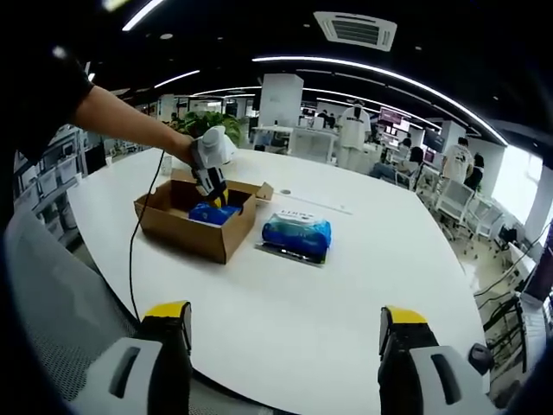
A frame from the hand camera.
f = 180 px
- the wipes pack located at (296, 235) major axis length: 14.3 cm
- depth of the box located at (186, 227): 32.7 cm
- the wipes pack located at (296, 235) real width: 8.8 cm
- distance from the wipes pack located at (296, 235) to the box located at (186, 227): 22.8 cm
- the white table located at (346, 285) to the plant located at (207, 124) dist: 76.9 cm
